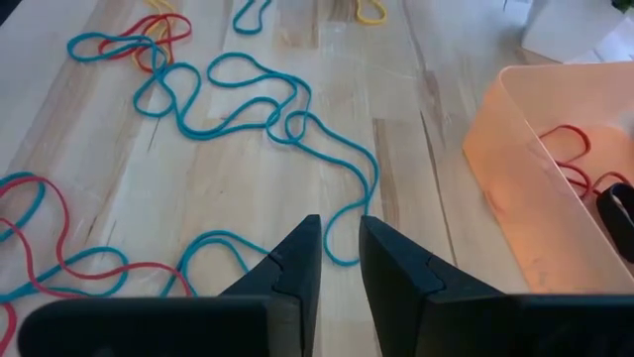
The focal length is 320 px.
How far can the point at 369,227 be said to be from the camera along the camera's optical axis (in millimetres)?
95

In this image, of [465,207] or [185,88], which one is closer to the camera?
[465,207]

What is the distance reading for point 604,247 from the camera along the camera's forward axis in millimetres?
152

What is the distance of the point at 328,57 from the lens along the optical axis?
0.300m

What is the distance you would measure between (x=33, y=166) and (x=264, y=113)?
159 millimetres

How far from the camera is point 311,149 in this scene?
0.243m

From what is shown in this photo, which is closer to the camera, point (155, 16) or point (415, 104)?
point (415, 104)

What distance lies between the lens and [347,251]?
0.674ft

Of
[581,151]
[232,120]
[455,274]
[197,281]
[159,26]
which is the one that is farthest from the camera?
[159,26]

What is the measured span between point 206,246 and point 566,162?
28.6cm

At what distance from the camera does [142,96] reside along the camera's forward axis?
0.251 metres

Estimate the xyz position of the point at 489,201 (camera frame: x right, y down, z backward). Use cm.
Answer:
(12.8, 1.9, -23.6)

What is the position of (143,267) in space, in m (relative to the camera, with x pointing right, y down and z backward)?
(-0.099, 0.053, -0.186)

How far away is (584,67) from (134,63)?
0.346 metres

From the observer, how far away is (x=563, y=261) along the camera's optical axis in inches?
6.93

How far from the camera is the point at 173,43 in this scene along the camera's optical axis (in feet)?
0.939

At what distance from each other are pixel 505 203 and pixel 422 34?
20.5 cm

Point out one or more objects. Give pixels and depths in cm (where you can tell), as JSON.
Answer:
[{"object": "translucent orange bin", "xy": [536, 223], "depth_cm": 19.2}, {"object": "red rubber band", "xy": [573, 149]}, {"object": "long teal rubber band", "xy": [260, 109]}]
